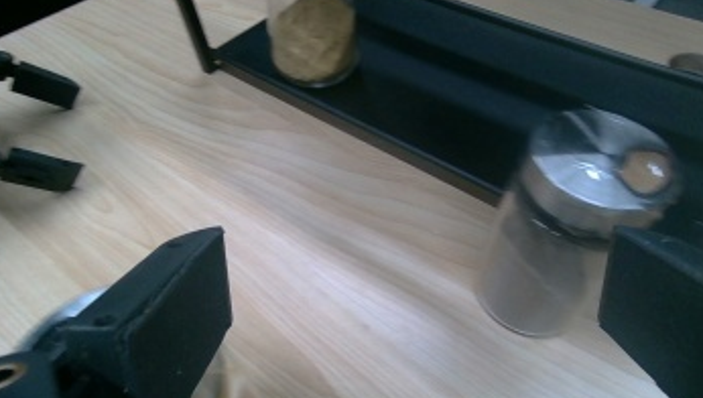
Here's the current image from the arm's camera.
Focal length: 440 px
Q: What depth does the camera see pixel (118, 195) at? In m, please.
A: 0.279 m
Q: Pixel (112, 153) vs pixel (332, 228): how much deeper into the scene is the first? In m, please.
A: 0.050 m
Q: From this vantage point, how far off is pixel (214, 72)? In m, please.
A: 0.361 m
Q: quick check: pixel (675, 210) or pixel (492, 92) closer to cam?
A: pixel (675, 210)
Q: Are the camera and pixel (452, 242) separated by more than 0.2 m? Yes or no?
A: yes
